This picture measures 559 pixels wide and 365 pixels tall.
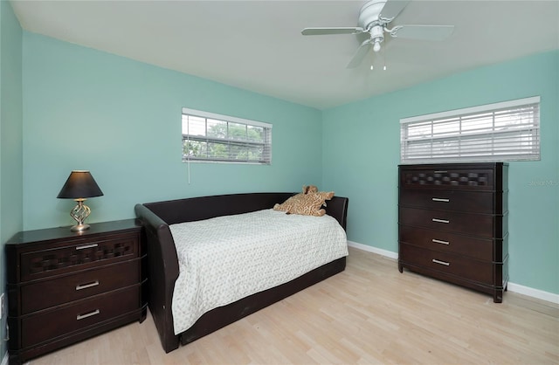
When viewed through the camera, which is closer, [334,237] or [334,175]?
[334,237]

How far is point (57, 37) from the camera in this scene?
190cm

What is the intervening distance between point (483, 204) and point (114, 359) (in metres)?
3.14

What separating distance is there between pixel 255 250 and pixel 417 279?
6.26 feet

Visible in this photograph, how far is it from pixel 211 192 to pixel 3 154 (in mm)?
1691

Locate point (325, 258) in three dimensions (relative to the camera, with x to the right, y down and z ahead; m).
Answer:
(0.49, 0.81, 2.48)

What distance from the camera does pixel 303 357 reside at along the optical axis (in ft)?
4.84

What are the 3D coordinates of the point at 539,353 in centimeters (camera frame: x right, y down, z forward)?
(168, 110, 150)

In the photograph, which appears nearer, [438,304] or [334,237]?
[438,304]

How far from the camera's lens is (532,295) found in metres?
2.22

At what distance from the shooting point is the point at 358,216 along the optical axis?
362 cm

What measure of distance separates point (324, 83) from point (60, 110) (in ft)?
8.63

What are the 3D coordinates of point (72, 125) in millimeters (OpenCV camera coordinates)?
(-1751, -485, 1979)

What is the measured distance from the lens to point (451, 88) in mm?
2701

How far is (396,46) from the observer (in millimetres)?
2055

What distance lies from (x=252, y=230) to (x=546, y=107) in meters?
2.94

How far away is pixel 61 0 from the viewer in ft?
4.95

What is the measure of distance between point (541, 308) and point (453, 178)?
4.21 feet

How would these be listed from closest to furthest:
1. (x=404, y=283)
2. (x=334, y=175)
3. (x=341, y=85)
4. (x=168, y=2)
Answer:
(x=168, y=2) < (x=404, y=283) < (x=341, y=85) < (x=334, y=175)

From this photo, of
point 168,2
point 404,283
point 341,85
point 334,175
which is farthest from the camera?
point 334,175

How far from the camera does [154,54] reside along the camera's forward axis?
85.7 inches

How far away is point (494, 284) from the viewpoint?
2107 mm

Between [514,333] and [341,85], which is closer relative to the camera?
[514,333]
